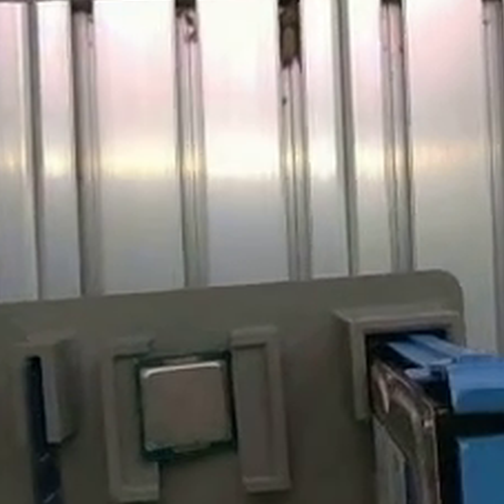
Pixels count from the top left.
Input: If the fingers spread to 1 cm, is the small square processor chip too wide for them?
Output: Yes
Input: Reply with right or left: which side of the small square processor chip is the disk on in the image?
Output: Right
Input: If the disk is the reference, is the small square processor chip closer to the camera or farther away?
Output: Farther
